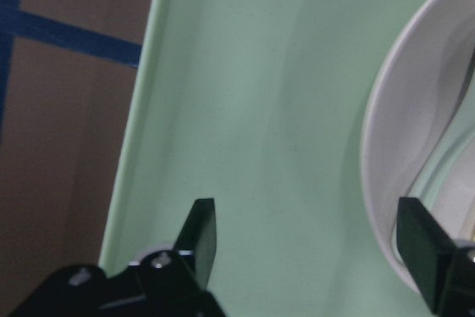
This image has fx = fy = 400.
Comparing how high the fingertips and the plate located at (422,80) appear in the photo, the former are lower.
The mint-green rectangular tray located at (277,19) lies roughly 9.1 cm from the fingertips.
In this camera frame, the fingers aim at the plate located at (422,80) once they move up.
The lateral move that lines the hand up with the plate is 6.3 cm right.
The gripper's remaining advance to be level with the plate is 6.2 cm.
